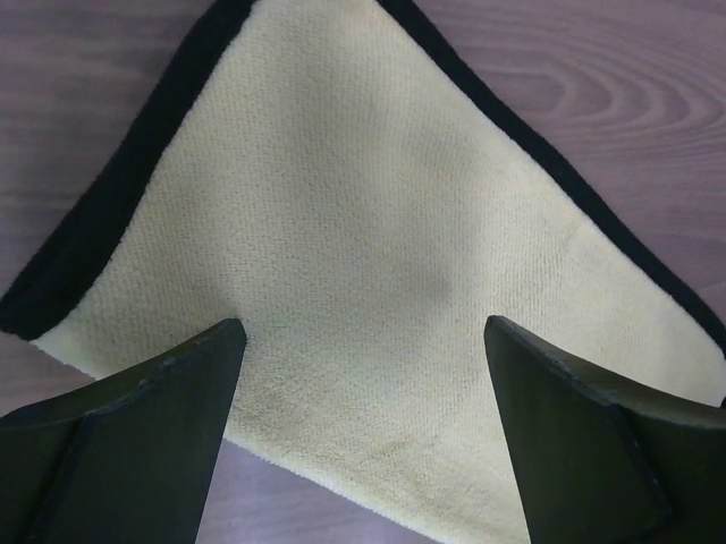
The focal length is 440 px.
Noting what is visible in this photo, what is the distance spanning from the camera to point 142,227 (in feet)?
0.448

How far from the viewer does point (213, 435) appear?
122mm

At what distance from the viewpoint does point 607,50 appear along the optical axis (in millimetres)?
172

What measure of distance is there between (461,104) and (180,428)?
13.7cm

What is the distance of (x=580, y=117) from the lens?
17.5 cm

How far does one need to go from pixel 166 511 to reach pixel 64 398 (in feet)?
0.108

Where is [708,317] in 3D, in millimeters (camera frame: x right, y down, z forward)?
(170, 26, 217)

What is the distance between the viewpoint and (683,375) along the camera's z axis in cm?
22.1

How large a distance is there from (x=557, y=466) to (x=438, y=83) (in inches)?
4.94

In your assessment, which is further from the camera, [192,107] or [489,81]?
[489,81]

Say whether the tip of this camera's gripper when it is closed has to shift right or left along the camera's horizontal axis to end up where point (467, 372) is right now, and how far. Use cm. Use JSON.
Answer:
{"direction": "right", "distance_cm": 4.4}

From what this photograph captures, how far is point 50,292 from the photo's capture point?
0.428 feet

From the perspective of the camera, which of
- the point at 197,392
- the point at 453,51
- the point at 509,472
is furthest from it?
the point at 509,472

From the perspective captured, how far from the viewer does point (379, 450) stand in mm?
171

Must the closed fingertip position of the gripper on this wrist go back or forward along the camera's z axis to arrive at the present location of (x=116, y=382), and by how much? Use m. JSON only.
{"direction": "back", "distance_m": 0.059}

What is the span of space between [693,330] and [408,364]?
153mm

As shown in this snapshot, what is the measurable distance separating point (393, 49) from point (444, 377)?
0.123m

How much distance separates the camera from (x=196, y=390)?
11.0cm

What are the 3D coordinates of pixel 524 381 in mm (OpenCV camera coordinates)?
(41, 29, 113)

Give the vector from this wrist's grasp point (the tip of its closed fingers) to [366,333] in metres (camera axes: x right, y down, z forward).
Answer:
(0.002, 0.007, 0.016)

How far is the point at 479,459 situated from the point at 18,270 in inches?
7.17

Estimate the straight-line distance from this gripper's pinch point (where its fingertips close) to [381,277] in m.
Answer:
0.022

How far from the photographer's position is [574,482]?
86 mm

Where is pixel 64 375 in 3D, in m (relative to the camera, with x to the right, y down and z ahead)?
(-0.098, 0.036, 0.143)

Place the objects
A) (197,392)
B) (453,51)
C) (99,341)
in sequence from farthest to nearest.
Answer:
(453,51) → (99,341) → (197,392)

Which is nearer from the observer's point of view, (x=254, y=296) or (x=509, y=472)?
(x=254, y=296)

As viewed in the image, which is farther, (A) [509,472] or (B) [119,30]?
(A) [509,472]
